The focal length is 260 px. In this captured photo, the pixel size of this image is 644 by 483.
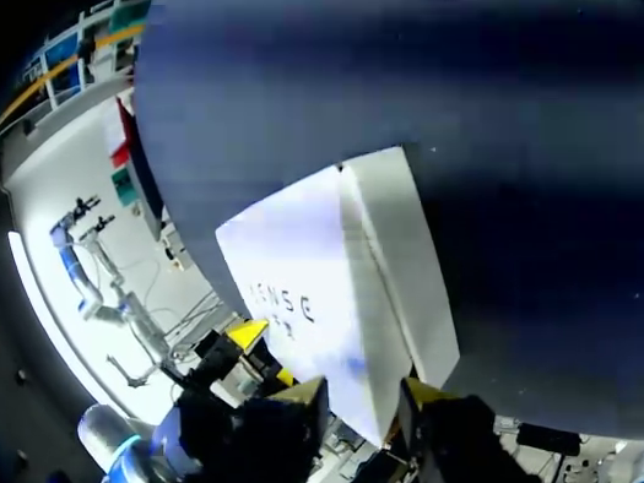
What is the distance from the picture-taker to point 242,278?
240 mm

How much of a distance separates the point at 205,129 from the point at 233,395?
3528 mm

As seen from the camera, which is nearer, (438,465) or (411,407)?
(438,465)

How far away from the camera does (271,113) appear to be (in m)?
0.161

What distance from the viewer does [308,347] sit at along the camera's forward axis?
15.6 centimetres

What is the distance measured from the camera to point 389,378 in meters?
0.113

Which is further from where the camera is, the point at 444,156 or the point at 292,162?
the point at 292,162

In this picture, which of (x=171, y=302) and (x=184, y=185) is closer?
(x=184, y=185)

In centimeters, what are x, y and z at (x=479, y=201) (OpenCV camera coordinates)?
(6.7, -2.0, 9.6)

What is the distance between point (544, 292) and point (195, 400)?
257 mm

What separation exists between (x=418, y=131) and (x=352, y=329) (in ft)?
0.304

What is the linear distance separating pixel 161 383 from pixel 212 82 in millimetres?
3259

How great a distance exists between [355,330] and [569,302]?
10.6cm

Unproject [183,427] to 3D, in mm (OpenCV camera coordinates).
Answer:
(-122, 141, 146)

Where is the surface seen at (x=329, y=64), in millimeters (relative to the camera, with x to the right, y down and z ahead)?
(0, -94, 113)

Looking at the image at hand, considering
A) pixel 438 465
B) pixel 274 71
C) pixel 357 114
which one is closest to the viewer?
pixel 438 465

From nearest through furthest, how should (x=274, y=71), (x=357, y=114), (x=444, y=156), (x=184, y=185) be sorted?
(x=444, y=156) < (x=357, y=114) < (x=274, y=71) < (x=184, y=185)

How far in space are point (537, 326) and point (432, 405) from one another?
0.081m

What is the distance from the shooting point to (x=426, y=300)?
11.7 cm

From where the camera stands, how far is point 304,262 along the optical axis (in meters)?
0.126

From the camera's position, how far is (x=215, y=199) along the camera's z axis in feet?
1.030

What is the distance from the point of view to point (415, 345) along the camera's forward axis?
0.369 ft

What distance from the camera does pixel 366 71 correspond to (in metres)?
0.102
